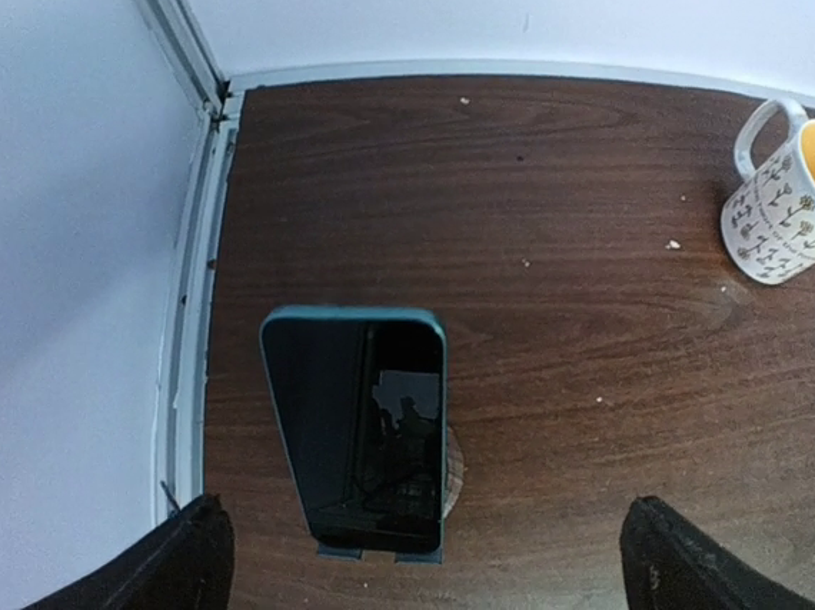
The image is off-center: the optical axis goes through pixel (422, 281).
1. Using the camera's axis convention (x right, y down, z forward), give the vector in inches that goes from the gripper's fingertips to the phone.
(-1.1, 0.2, 3.9)
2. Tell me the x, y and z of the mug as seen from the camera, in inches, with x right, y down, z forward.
(9.9, -2.1, 10.1)
